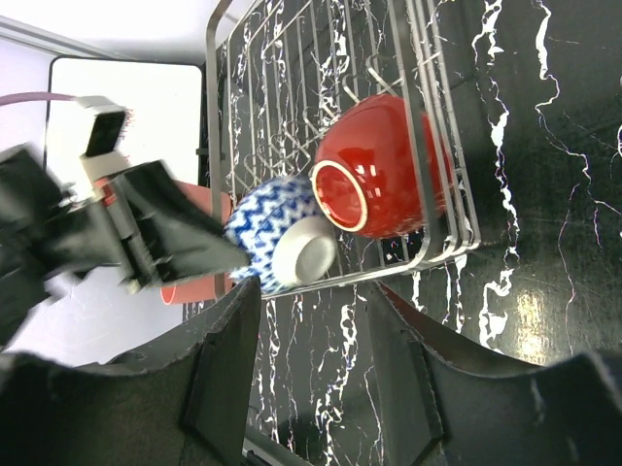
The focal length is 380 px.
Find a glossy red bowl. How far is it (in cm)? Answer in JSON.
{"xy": [363, 180], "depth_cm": 26.2}
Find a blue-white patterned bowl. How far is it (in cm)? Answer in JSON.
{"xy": [279, 223], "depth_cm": 30.8}
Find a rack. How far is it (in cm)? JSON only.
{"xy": [303, 60], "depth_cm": 53.7}
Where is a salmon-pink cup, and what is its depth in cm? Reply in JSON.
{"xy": [197, 290], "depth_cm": 61.8}
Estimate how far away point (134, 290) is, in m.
0.311
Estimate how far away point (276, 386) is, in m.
0.540
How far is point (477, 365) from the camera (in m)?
0.066
